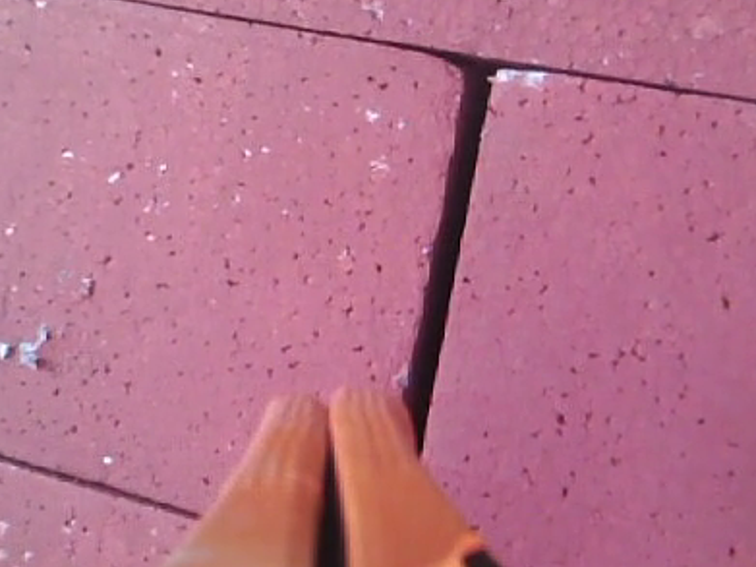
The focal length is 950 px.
How far must I push the gripper forward so the fingertips line up with the brick near (695,424)? Use meters. Answer in JSON. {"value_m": 0.074}
need to line the fingers up with the brick near (695,424), which way, left or right? Answer in JSON. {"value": "right"}
